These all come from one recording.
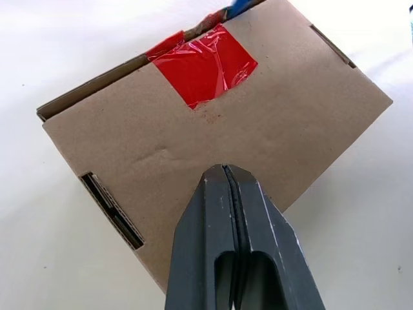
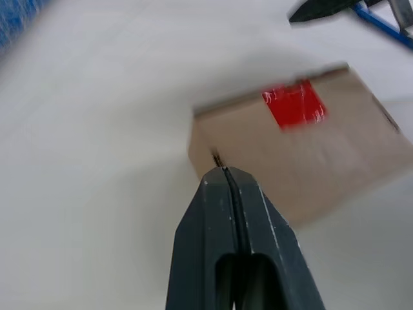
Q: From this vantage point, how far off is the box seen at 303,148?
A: 15.3 cm
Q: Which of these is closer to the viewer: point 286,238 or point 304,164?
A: point 286,238
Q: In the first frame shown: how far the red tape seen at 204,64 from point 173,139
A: 4.2 cm
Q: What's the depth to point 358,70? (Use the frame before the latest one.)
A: 13.4 cm
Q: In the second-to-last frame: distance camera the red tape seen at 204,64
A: 12.0 cm
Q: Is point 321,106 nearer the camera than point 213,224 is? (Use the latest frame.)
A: nope
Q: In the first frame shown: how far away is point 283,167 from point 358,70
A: 7.5 cm
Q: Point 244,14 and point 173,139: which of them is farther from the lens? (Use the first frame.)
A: point 244,14
